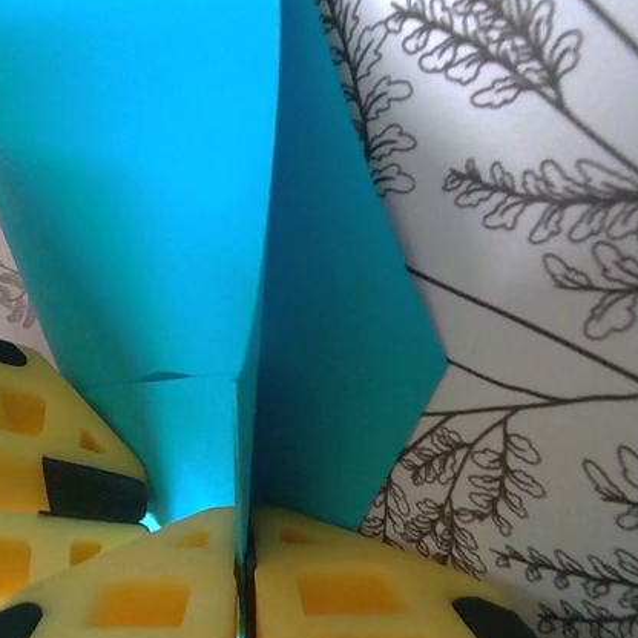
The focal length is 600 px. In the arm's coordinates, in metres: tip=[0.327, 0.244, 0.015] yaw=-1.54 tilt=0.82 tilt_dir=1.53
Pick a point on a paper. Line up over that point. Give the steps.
Paper: pixel (112, 167)
Spot straight below the gripper: (266, 517)
Offset right in the image: about -0.026 m
Offset up in the image: about 0.054 m
Image right, in the arm's axes = (cos(yaw), sin(yaw)) = (cos(-1.54), sin(-1.54)) = (0.031, -1.000)
Image up, in the arm's axes = (-sin(yaw), cos(yaw)) = (1.000, 0.031)
Move = offset right * image right + offset up * image up = -0.026 * (0.031, -1.000) + 0.054 * (1.000, 0.031) = (0.053, 0.028) m
Target = tip + move = (0.327, 0.244) + (0.053, 0.028) = (0.380, 0.272) m
Distance to move = sqrt(0.053^2 + 0.028^2) = 0.060 m
Lined up already (within 0.02 m)? 0.060 >= 0.02, so no
